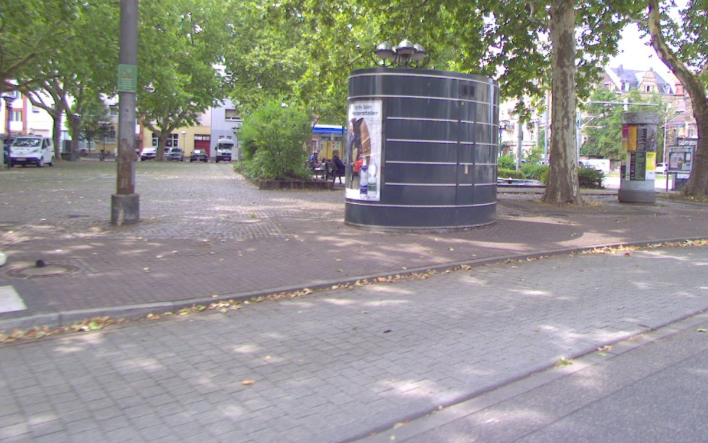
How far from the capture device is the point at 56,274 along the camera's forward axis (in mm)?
6465

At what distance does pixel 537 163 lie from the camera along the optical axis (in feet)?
115

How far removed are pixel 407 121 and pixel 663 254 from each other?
184 inches

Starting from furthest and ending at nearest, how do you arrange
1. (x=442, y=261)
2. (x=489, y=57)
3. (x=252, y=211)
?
(x=489, y=57)
(x=252, y=211)
(x=442, y=261)

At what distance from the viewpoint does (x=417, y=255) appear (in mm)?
8497

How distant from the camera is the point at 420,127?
33.0 ft

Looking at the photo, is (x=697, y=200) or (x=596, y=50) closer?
(x=697, y=200)

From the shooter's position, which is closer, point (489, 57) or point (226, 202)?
point (226, 202)

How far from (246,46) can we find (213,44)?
13.0 feet

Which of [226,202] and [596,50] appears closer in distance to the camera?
[226,202]

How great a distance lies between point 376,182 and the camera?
33.5 feet

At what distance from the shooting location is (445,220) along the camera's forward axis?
10421 millimetres

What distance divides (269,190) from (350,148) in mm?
7518

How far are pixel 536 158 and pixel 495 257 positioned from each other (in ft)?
97.7

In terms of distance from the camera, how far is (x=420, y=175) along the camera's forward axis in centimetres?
1016

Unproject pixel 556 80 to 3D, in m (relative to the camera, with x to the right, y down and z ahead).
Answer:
(5.65, -3.79, 15.99)

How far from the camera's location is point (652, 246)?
10.5m

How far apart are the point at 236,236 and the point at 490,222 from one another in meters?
4.88

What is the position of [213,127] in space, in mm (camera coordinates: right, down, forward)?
(-18282, -11788, 76029)

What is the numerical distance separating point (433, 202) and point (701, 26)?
884 inches

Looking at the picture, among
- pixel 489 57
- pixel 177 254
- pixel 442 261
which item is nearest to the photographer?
pixel 177 254

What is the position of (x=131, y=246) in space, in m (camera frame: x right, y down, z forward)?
(-3.03, 0.32, 8.11)

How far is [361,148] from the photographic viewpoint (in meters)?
10.3
